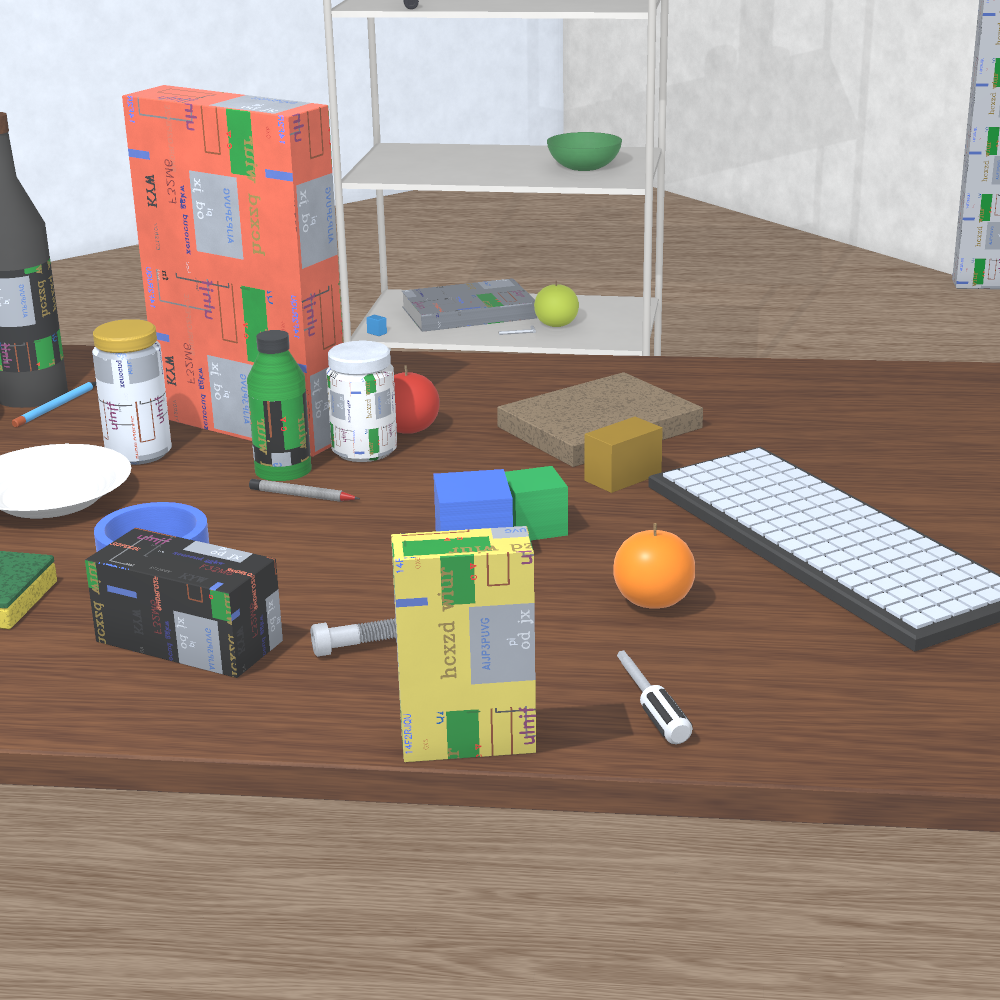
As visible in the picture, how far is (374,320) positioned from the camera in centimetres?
302.2

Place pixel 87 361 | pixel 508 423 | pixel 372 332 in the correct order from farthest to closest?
pixel 372 332, pixel 87 361, pixel 508 423

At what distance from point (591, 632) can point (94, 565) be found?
0.387 meters

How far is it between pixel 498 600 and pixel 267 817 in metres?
1.186

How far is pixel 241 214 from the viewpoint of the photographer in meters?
1.582

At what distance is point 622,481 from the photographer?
156.2 cm

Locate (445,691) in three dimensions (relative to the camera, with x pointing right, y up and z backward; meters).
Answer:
(-0.037, -0.130, -1.139)

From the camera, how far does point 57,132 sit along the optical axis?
442.5cm

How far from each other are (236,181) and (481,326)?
1513mm

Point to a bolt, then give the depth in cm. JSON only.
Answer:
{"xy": [349, 635], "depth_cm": 129.1}

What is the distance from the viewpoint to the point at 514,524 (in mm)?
1466

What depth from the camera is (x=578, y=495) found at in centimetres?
155.4

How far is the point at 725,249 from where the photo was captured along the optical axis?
14.802 feet

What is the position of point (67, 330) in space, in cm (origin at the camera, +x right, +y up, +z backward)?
(-103.0, 40.4, -401.0)

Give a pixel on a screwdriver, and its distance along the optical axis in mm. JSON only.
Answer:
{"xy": [659, 705], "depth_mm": 1183}

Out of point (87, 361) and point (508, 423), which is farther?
point (87, 361)

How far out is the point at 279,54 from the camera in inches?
186.22

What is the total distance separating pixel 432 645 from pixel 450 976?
0.912 m

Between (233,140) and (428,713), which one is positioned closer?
(428,713)
